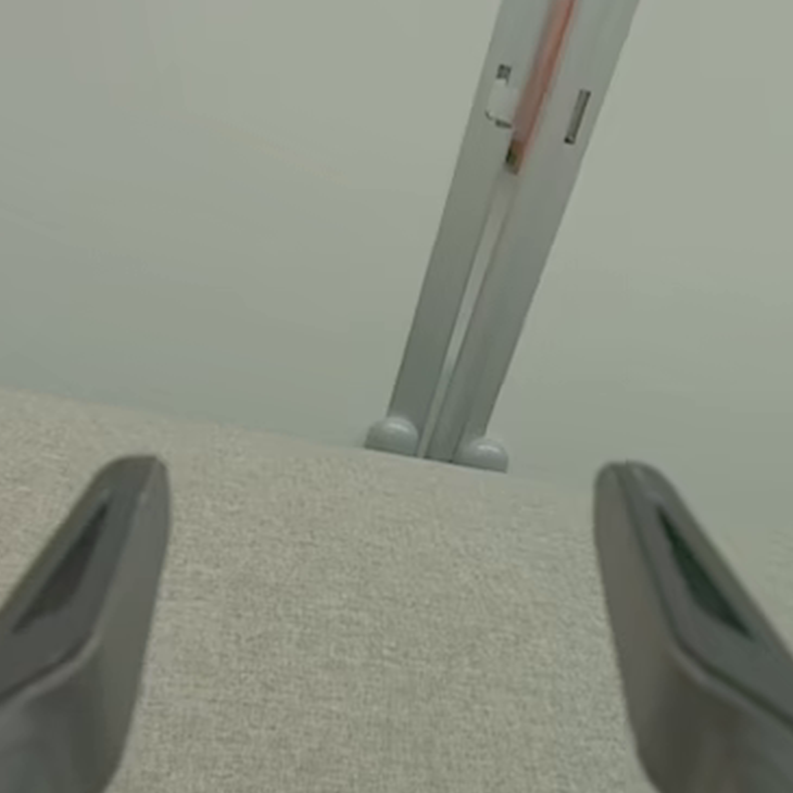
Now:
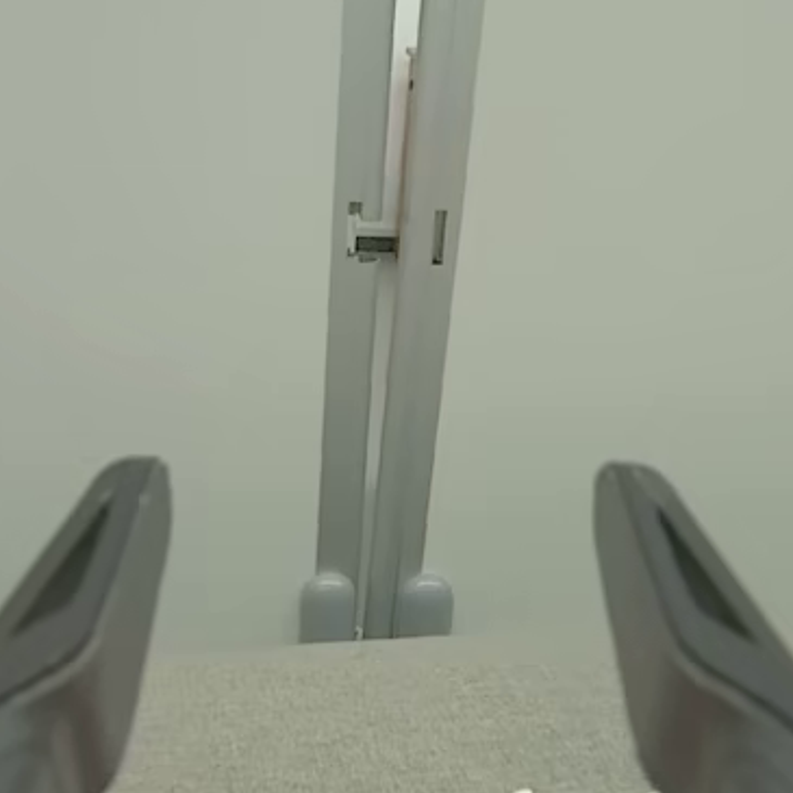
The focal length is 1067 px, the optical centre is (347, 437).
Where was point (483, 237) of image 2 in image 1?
[617, 133]
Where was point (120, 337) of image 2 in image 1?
[256, 155]
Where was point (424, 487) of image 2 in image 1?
[504, 362]
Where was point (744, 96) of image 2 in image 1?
out of view
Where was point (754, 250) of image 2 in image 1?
out of view
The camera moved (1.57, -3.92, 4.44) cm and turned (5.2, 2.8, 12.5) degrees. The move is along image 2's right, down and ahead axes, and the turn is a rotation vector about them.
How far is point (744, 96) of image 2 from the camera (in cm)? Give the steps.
Same point in image 1: out of view, so can't triangulate
Estimated depth ≈ 67.8 cm
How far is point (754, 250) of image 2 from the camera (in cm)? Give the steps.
Same point in image 1: out of view, so can't triangulate
Estimated depth ≈ 71.8 cm
